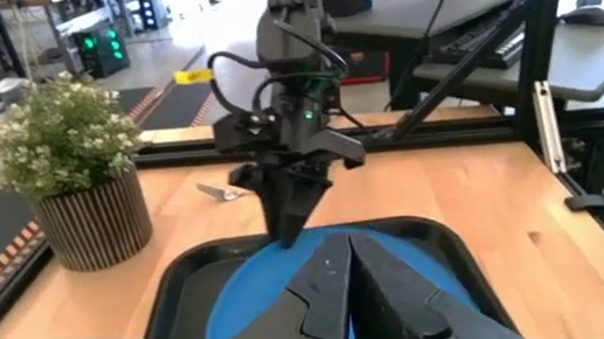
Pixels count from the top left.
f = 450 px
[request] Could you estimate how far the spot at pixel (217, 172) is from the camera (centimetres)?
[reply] 78
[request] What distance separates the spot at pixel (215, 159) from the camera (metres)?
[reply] 0.81
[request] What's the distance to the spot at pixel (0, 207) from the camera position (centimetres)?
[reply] 248
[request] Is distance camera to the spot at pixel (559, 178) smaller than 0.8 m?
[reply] yes
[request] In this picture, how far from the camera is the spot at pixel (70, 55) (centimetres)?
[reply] 443
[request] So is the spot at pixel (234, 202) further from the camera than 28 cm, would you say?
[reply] yes
